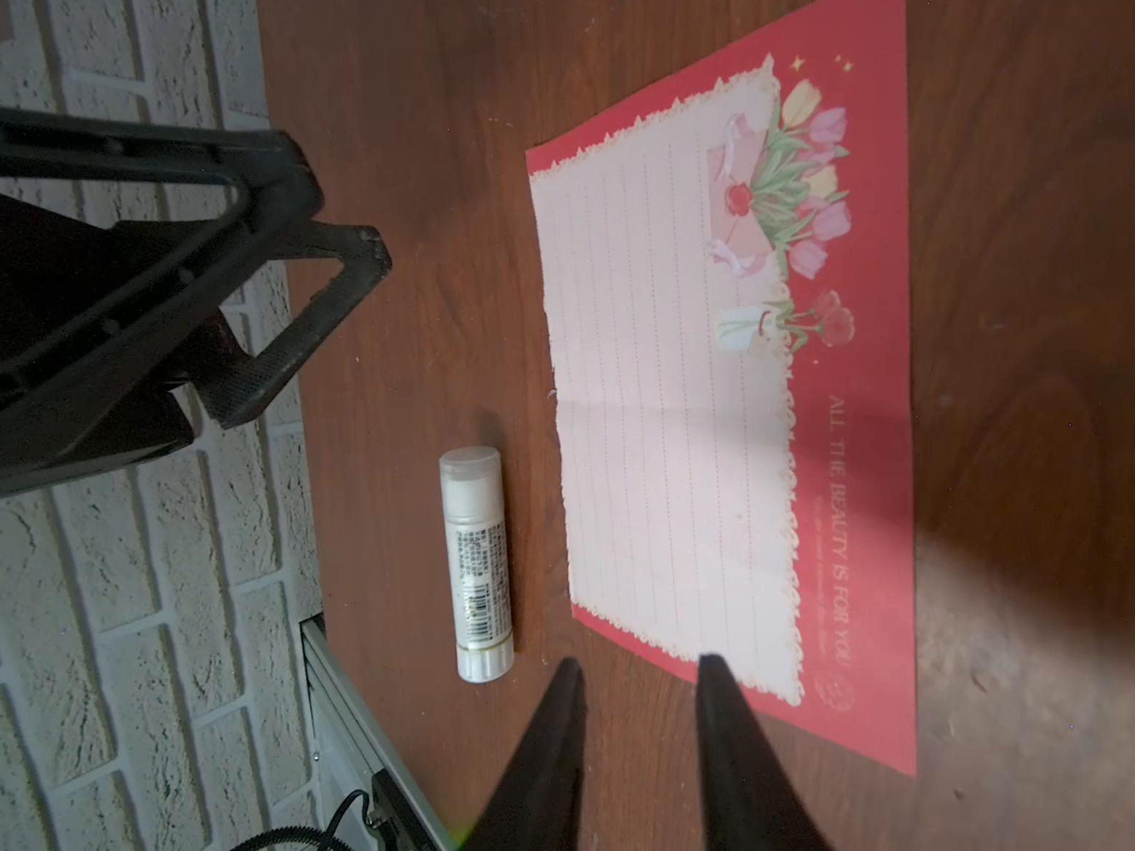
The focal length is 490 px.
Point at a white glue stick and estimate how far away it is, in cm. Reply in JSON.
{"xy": [477, 562], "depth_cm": 21.5}
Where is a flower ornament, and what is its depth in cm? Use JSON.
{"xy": [793, 199], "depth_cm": 12.0}
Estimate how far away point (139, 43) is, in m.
0.380
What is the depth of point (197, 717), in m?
0.491
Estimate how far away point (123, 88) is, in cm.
37.8
